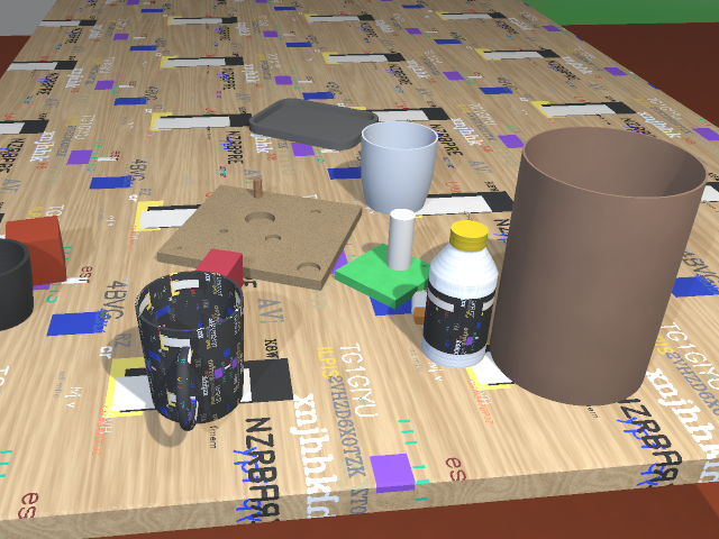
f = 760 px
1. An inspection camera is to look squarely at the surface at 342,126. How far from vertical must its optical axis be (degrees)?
0
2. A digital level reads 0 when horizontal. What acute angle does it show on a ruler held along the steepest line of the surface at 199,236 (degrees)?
0
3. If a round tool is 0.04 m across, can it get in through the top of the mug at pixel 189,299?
Yes
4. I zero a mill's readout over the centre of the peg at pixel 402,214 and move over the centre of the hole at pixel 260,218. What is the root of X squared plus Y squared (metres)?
0.18
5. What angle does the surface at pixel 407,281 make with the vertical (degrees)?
90
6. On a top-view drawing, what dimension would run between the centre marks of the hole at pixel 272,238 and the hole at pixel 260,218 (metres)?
0.05
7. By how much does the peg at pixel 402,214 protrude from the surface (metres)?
0.06
